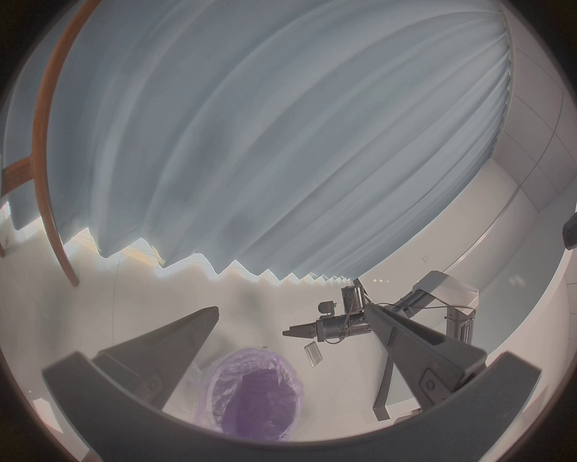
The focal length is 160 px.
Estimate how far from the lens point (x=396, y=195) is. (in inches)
about 24.8in
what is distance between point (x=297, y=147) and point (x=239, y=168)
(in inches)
about 6.8in
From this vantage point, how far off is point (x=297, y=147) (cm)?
about 39.1cm
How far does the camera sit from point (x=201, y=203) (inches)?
about 12.8in
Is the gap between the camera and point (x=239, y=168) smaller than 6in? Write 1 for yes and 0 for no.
0
